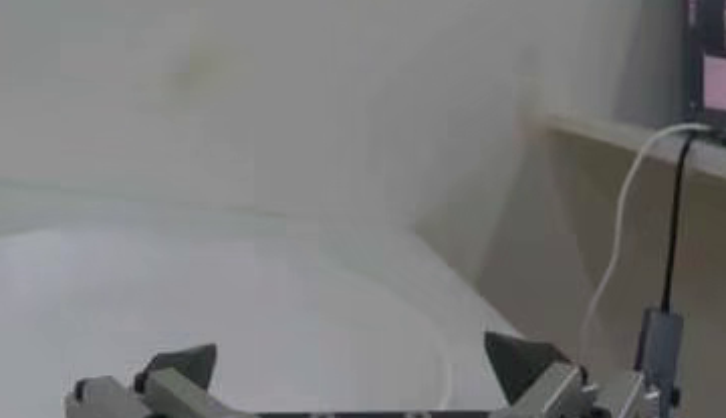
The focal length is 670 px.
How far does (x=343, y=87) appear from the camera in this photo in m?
0.71

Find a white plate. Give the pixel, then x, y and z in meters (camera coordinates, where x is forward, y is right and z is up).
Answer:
[35, 340], at (0.362, -0.184, -0.073)

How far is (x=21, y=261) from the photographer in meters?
0.42

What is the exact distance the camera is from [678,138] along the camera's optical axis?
0.62 meters

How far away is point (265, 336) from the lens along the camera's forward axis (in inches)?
16.56

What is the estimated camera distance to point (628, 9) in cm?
78.0

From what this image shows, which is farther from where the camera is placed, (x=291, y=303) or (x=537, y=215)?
(x=537, y=215)

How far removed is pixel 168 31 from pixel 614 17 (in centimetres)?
50.2

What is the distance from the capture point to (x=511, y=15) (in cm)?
74.4

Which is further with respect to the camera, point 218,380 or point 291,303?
point 291,303

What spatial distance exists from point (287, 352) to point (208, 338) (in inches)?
1.93

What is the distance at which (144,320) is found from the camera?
41.3 cm

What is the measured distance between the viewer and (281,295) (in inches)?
18.67

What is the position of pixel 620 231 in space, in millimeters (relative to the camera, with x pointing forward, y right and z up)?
(807, 304, -26)

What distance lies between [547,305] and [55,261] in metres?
0.60

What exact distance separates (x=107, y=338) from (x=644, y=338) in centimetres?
39.1

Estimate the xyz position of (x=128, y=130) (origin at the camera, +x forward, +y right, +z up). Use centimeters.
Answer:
(66.8, -24.2, 8.1)

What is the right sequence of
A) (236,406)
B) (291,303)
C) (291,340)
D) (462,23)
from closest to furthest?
1. (236,406)
2. (291,340)
3. (291,303)
4. (462,23)
